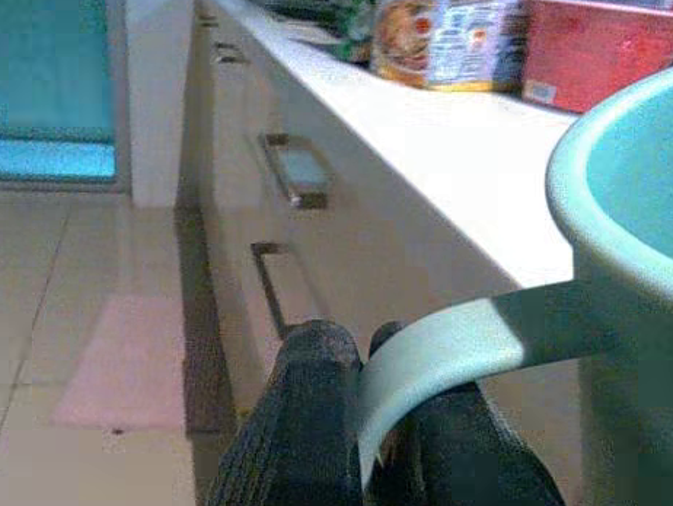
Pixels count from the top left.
[request] Check whether pixel column 627, row 260 lies at a greater depth than pixel column 407, row 89. Write 1 for yes and 0 for no.
[reply] 0
[request] What's the z-distance of pixel column 334, row 360 from the camera? Give it in inches.
[reply] 2.9 in
[request] Between pixel column 485, row 91 and pixel column 672, row 113, what's the distance? Give it in inches.
[reply] 19.7 in
[request] From where this photo was taken, how far away is pixel column 195, row 427? Give it in inches.
[reply] 46.6 in
